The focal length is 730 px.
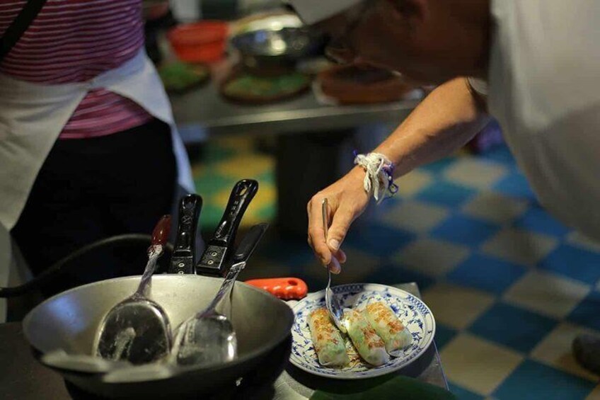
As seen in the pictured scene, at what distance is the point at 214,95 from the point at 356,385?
5.02 ft

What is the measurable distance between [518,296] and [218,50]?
133 centimetres

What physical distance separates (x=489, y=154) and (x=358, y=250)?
971 mm

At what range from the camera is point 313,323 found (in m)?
1.07

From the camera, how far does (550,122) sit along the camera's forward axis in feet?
2.29

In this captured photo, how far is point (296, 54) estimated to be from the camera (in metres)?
2.36

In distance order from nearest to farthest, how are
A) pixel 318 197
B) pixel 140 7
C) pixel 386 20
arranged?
1. pixel 386 20
2. pixel 318 197
3. pixel 140 7

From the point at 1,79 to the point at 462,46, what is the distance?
40.9 inches

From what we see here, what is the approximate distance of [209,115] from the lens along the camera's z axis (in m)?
2.18

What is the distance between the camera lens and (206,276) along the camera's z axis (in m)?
0.96

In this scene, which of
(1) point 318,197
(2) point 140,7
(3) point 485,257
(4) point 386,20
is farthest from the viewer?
(3) point 485,257

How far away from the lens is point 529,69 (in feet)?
2.27

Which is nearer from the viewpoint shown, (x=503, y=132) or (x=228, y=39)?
(x=503, y=132)

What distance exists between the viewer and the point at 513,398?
1.89 m

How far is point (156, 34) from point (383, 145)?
149 cm

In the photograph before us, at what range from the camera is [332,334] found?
103 cm

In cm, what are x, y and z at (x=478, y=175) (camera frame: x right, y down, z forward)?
(76, -10, 310)

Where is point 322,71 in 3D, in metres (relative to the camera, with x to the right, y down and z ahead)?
(0.07, -0.41, 2.30)

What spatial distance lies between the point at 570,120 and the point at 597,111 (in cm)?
2

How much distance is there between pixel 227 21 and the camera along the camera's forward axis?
3.03 m

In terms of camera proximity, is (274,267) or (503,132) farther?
(274,267)

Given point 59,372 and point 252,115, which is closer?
point 59,372

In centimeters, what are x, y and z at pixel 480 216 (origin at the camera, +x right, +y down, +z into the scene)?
(70, 6, 280)
